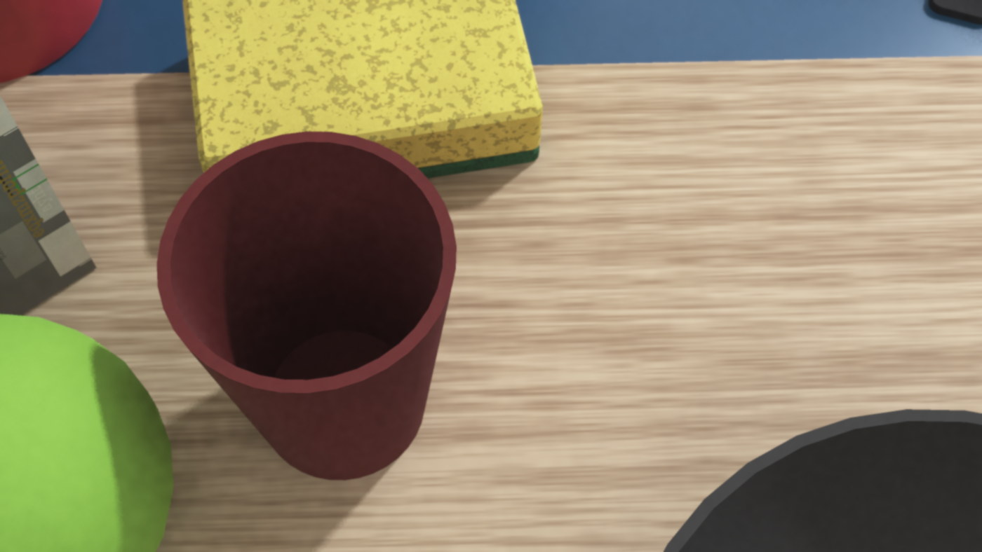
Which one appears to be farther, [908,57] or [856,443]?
[908,57]

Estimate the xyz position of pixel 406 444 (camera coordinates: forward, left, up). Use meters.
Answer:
(0.346, 0.023, -0.046)

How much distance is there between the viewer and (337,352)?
360mm

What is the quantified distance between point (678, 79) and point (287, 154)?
0.529 ft

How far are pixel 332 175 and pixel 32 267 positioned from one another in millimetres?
106

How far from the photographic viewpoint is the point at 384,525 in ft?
1.119

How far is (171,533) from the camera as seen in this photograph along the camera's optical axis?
33.9 centimetres

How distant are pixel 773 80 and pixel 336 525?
0.200 m

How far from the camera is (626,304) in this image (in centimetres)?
37.3

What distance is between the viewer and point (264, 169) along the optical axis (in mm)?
299

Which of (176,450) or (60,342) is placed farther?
(176,450)

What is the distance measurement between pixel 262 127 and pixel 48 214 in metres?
0.065

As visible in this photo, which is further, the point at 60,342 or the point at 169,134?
the point at 169,134

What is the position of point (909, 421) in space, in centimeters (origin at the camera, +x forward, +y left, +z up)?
(30.1, -10.0, -3.5)

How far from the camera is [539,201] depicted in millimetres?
389

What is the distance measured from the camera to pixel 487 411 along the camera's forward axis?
0.357 m

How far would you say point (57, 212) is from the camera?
345 millimetres

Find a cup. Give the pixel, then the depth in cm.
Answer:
(314,293), 34.6 cm
